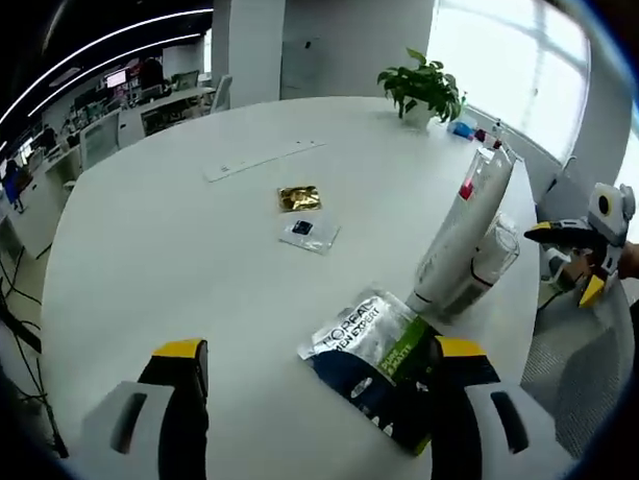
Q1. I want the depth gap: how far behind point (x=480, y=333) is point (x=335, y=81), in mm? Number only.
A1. 2250

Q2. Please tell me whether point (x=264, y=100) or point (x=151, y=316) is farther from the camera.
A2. point (x=264, y=100)

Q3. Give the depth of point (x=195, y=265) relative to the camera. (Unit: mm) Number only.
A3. 240

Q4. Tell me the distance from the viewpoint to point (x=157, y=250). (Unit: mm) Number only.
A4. 248

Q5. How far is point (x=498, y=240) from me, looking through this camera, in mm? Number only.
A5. 133

